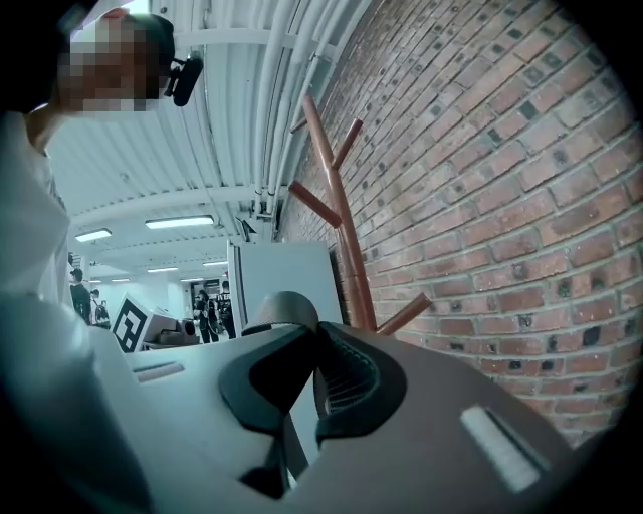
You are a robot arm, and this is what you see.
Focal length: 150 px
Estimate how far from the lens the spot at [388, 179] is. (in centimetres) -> 50.2 centimetres
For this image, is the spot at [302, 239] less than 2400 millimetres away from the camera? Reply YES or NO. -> YES
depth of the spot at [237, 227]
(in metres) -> 3.385 metres
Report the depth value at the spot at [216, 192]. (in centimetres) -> 198.2 centimetres
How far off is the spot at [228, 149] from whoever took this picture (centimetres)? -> 144.9 centimetres
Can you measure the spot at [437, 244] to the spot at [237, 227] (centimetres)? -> 388.6 centimetres
